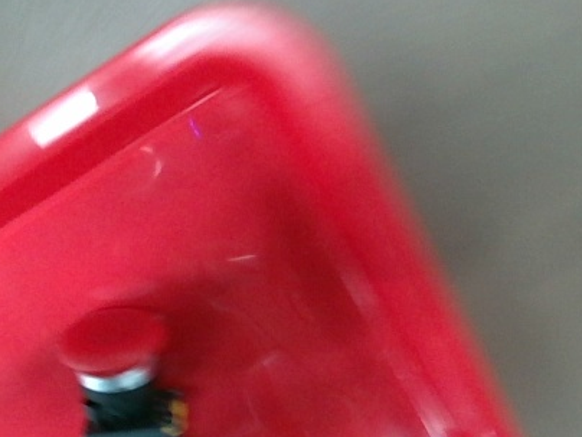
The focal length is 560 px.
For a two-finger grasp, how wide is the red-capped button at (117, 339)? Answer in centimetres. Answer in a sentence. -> Measured across, the red-capped button at (117, 339) comes to 4.0cm.
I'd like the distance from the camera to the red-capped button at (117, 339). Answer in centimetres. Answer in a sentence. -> From where the picture was taken, the red-capped button at (117, 339) is about 20.9cm away.
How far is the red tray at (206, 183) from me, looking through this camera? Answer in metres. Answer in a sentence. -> The red tray at (206, 183) is at a depth of 0.210m.
